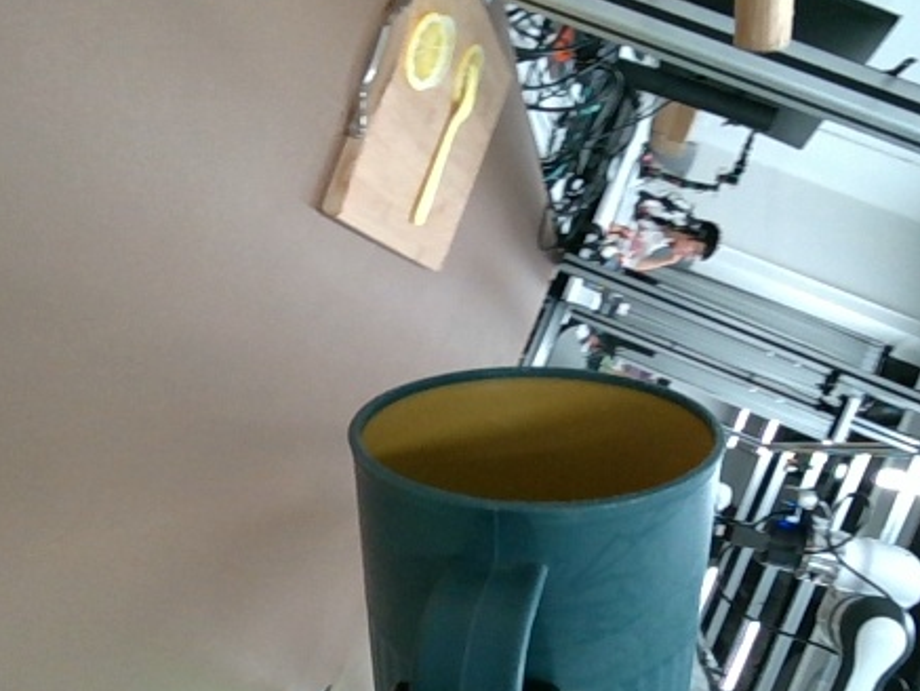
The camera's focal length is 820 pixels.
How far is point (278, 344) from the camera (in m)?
0.657
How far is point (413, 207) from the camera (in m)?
0.777
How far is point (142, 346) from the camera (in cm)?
47.9
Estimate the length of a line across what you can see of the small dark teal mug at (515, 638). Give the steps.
Actual span ≈ 6.6 cm
Edge pixels: (371, 653), (696, 620)
Span in the image = √((696 - 371)² + (653 - 620)²) = 327 px
